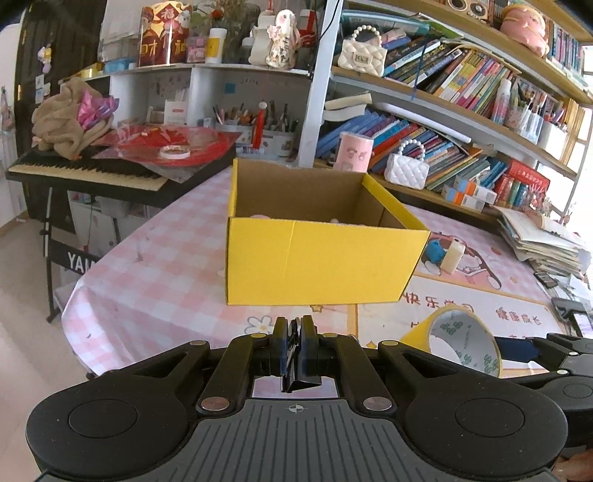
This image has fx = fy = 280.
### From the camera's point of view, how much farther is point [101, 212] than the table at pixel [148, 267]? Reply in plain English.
68 centimetres, approximately.

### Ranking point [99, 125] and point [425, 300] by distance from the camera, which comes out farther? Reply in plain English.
Point [99, 125] is the more distant one.

